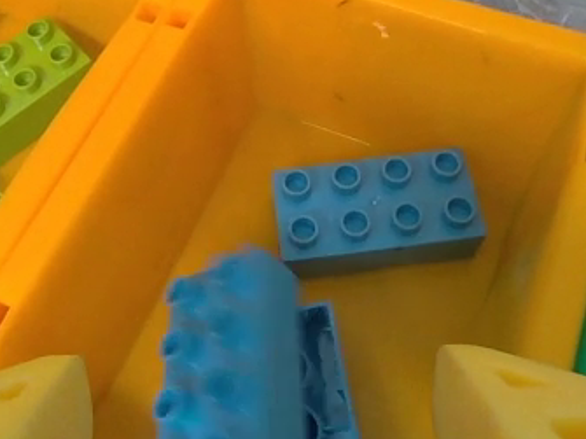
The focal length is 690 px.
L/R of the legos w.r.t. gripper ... right
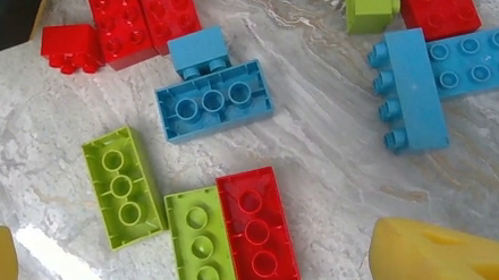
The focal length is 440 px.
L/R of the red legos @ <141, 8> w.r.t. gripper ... left
